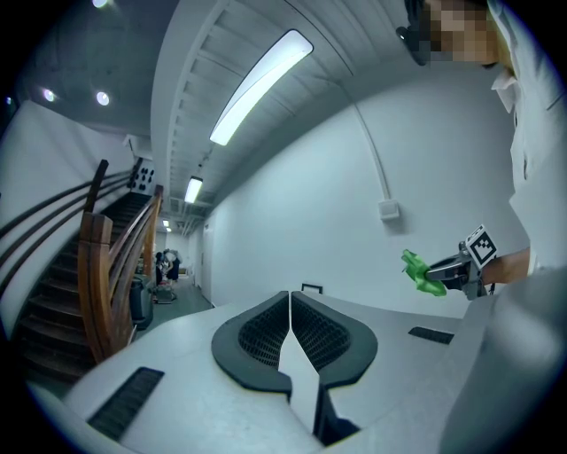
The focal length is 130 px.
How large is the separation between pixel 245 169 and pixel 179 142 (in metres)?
1.056

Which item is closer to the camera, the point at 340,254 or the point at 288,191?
the point at 340,254

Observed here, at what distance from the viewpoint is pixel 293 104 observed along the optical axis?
108.8cm

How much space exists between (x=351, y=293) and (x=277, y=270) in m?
0.590

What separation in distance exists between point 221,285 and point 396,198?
2335 mm

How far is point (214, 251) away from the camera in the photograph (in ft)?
7.703

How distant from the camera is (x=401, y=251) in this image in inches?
19.12

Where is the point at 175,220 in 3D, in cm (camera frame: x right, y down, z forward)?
(-373.0, -21.2, 376.2)

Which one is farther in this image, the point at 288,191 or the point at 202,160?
the point at 202,160

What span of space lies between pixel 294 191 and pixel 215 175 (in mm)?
2005

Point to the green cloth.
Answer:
(419, 270)

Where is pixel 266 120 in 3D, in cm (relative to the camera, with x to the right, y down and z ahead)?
(-23.1, -121.2, 127.9)

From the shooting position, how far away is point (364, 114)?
659 millimetres

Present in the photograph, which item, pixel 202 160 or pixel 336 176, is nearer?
pixel 336 176

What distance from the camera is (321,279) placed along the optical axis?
76.3cm

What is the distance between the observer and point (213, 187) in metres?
2.729

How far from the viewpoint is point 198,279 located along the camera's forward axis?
3362 millimetres

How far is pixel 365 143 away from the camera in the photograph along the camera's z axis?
0.656m
